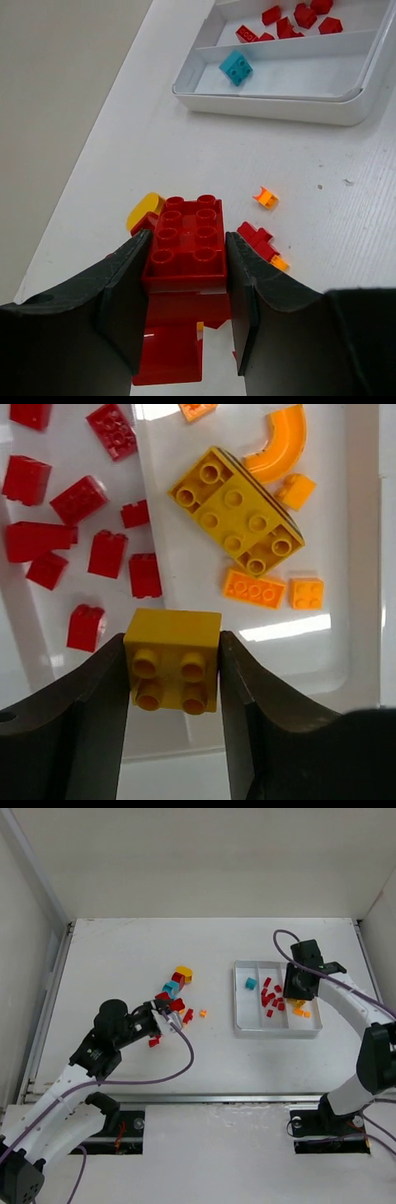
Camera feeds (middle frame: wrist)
The small yellow brick located at 172,657 is at a depth of 132mm.
The estimated depth of pixel 258,731 from the camera is 66mm.
The estimated distance from the small yellow brick located at 172,657 to pixel 2,529 is 126mm.
The distance from the camera to pixel 297,406 comes out to 187mm.
